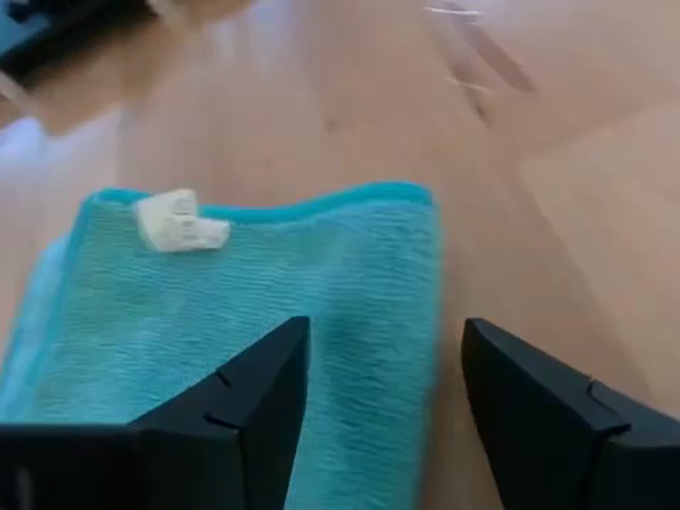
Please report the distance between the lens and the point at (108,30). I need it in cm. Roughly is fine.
27 cm

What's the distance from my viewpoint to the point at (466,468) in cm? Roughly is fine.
10 cm

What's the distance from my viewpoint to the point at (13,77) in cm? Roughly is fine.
27 cm

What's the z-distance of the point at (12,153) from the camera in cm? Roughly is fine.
24 cm

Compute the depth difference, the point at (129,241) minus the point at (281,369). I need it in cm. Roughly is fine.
9 cm

